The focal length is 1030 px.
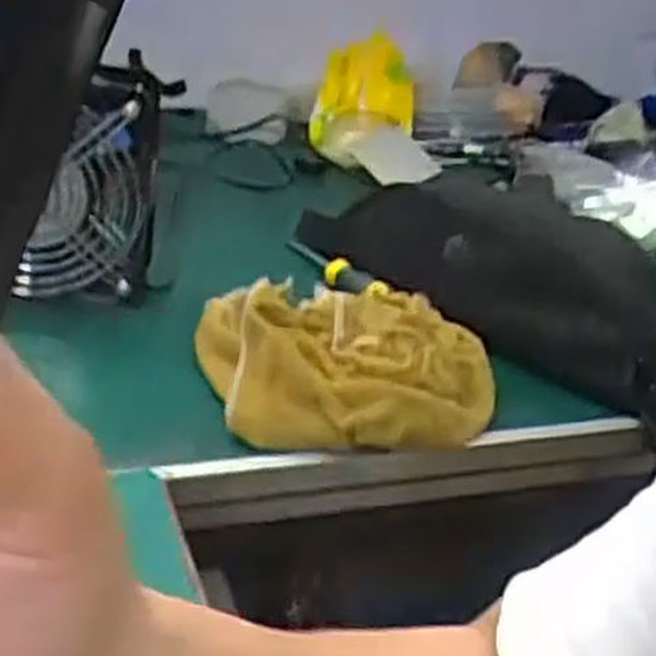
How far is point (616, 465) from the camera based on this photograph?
663mm

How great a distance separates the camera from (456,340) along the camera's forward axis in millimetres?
638

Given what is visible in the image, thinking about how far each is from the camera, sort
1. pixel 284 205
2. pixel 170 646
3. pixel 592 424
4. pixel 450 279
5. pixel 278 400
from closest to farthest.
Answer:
pixel 170 646 → pixel 278 400 → pixel 592 424 → pixel 450 279 → pixel 284 205

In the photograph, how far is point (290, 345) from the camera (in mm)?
584

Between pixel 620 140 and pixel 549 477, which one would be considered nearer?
pixel 549 477

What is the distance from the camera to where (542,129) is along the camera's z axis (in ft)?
3.672

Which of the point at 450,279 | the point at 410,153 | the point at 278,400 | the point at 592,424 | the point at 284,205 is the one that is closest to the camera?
the point at 278,400

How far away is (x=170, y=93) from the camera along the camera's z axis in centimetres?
103.7

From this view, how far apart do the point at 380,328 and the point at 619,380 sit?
0.597 feet

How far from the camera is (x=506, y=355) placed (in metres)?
0.676

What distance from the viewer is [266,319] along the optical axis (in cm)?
59.4

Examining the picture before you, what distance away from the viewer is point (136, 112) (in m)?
0.629

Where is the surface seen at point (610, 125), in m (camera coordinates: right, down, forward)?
(0.285, -0.205, 1.049)

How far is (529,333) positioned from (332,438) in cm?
19.4

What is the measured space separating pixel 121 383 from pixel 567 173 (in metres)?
0.478

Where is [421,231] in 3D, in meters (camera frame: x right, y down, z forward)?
(0.063, -0.065, 0.699)

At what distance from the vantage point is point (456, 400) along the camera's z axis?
1.970 ft

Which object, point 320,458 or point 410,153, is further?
point 410,153

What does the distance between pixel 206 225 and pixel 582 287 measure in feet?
0.956

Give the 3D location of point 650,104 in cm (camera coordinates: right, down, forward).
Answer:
(36.6, -25.4, 117.9)

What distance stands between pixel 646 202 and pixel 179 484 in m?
0.484

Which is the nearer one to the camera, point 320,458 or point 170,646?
point 170,646

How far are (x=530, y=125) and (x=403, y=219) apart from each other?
1.588 ft
